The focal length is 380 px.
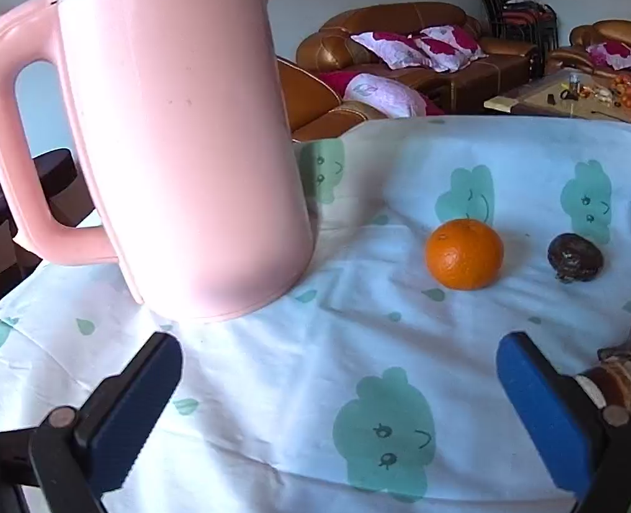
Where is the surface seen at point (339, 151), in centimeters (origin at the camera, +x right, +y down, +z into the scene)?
(1.8, -8.3, 29.2)

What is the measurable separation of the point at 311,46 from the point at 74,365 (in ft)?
8.25

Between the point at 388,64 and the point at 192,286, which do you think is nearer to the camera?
the point at 192,286

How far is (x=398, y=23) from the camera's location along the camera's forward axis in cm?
243.1

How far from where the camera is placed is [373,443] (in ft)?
0.50

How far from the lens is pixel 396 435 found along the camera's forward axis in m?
0.15

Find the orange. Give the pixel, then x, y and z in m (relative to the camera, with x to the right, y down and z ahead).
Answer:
(464,254), at (0.083, 0.000, 0.202)

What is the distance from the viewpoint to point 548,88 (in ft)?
5.08

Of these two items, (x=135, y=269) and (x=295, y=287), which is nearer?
(x=135, y=269)

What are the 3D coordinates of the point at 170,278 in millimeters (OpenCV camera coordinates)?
(-86, 14, 214)

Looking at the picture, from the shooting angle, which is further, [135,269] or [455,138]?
[455,138]

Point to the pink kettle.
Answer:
(175, 126)

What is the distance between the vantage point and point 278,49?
2264 mm

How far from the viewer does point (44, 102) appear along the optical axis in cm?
151.0

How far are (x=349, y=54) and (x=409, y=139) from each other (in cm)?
221.0

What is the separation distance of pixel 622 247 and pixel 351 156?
223 mm

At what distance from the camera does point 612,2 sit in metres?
2.32

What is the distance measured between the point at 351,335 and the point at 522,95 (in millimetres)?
1835

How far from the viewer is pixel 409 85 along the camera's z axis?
5.936 ft
